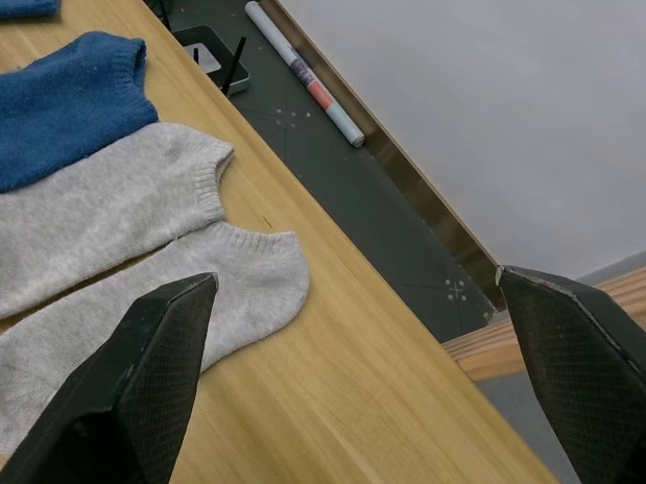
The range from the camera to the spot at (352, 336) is 273 mm.
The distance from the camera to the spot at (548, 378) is 83 mm.
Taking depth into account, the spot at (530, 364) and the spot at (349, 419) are 180 mm apart.
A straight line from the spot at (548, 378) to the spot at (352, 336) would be 196 mm long.
